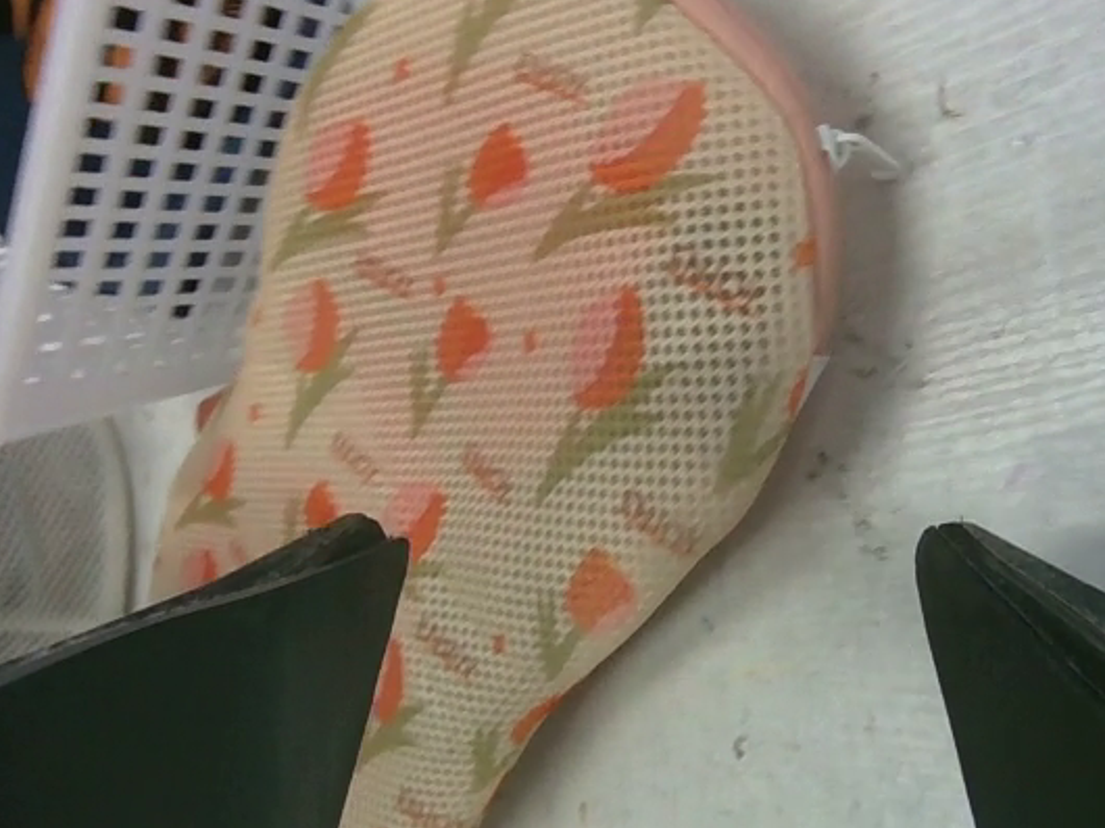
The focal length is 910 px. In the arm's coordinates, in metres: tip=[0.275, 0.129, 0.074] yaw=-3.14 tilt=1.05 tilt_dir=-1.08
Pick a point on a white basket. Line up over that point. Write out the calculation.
White basket: at (19, 353)
Where the gripper would land: (856, 507)
Error right in the picture ~ -0.206 m
Error up in the picture ~ 0.038 m
Picture right, in the arm's axes = (cos(yaw), sin(yaw)) = (cos(-3.14), sin(-3.14)) = (-1.000, -0.002)
Picture up, in the arm's axes = (-sin(yaw), cos(yaw)) = (0.002, -1.000)
Move = error right * picture right + error up * picture up = -0.206 * (-1.000, -0.002) + 0.038 * (0.002, -1.000) = (0.206, -0.038) m
Goal = tip + move = (0.275, 0.129) + (0.206, -0.038) = (0.481, 0.091) m
Length of the move = sqrt(0.206**2 + (-0.038)**2) = 0.209 m
Already lined up (within 0.02 m)? 0.209 >= 0.02, so no
